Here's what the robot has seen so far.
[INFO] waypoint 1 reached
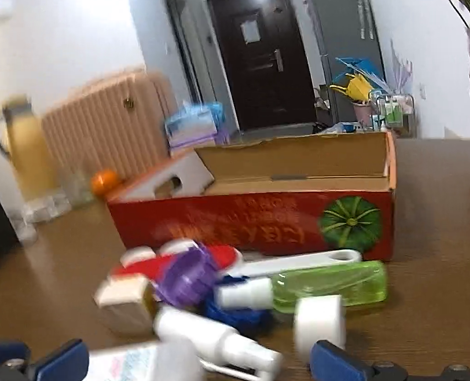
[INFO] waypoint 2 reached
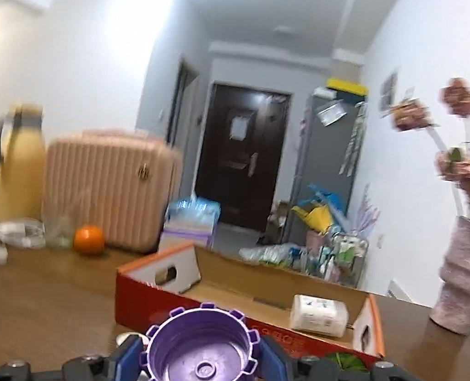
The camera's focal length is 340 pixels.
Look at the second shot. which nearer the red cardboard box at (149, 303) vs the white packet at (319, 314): the red cardboard box
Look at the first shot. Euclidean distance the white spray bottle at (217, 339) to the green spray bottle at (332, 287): 9.0 centimetres
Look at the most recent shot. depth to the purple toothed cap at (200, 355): 13.3 centimetres
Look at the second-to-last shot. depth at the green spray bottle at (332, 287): 23.0 centimetres
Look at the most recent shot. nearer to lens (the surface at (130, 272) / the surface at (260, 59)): the surface at (130, 272)
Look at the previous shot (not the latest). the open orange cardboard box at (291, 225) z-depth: 31.8 centimetres
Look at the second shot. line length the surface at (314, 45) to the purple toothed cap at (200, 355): 454.4 centimetres
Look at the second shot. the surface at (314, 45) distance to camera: 407.8 centimetres
